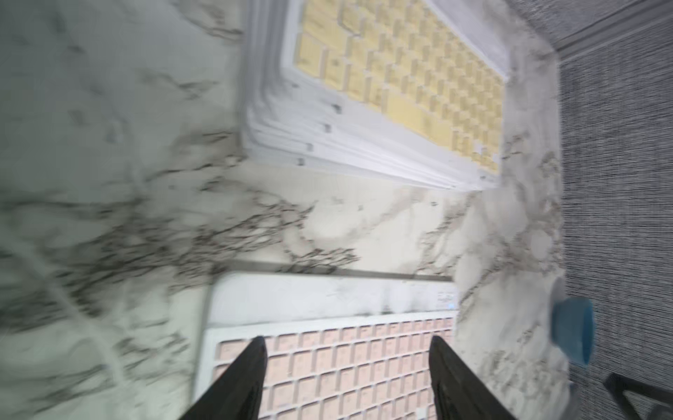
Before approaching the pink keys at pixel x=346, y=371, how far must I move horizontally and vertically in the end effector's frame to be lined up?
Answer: 0.004 meters to the right and 0.097 meters down.
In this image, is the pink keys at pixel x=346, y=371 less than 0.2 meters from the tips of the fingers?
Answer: Yes.
